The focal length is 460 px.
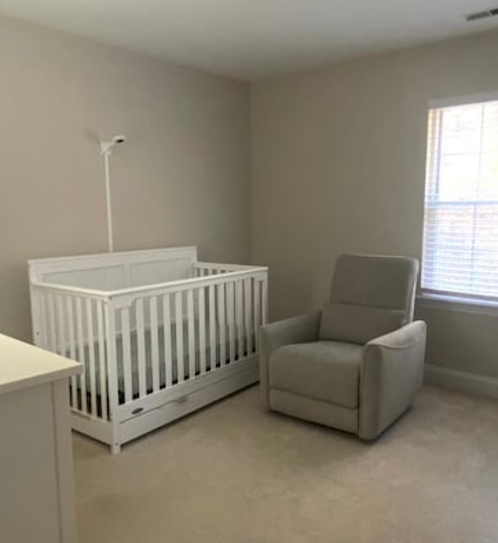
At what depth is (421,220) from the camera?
3.25 meters

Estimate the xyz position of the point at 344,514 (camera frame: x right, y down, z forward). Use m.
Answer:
(0.42, 1.03, 1.98)

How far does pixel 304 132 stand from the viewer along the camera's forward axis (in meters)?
3.80

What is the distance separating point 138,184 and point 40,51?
103 centimetres

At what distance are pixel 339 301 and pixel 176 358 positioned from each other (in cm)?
117

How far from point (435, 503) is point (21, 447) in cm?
172

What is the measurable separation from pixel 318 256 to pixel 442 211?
1.11 metres

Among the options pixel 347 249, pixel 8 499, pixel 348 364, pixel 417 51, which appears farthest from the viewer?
pixel 347 249

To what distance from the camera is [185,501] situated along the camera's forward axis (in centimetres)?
213

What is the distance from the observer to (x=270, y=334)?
292 cm

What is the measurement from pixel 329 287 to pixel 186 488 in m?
2.08

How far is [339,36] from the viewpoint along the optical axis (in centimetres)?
291

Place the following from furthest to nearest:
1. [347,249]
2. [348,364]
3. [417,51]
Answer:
[347,249], [417,51], [348,364]

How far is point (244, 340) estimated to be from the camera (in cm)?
338

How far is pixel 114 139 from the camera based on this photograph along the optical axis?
310 cm

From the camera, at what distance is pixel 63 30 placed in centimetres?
298

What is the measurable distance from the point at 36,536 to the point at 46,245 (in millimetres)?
2174

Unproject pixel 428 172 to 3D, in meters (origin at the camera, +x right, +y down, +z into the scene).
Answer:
(1.31, -0.72, 3.18)

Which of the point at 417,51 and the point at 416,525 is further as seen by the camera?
the point at 417,51

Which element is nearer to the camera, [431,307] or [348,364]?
[348,364]

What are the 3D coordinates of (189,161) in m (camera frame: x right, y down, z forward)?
(-0.47, -0.91, 3.77)

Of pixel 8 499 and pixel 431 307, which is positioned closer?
pixel 8 499

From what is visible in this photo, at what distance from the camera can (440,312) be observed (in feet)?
10.7
